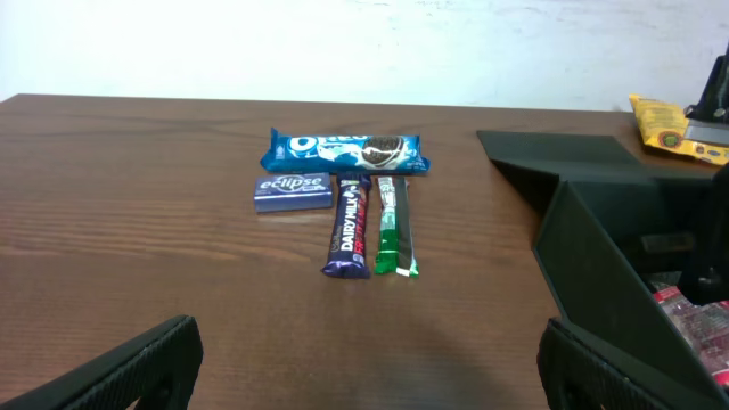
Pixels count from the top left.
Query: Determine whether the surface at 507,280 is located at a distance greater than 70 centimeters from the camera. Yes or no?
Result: No.
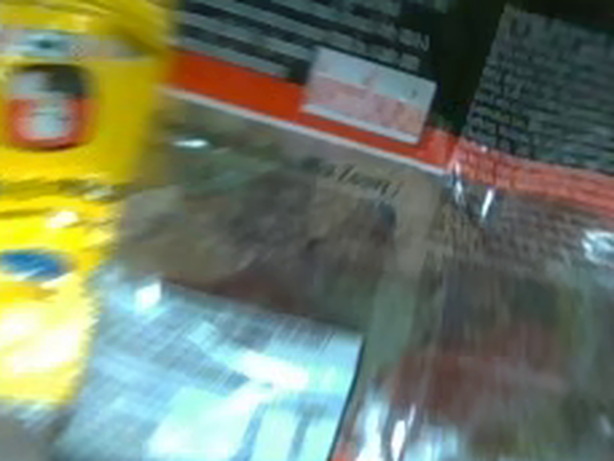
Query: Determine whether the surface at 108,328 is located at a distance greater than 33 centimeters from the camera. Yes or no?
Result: No.
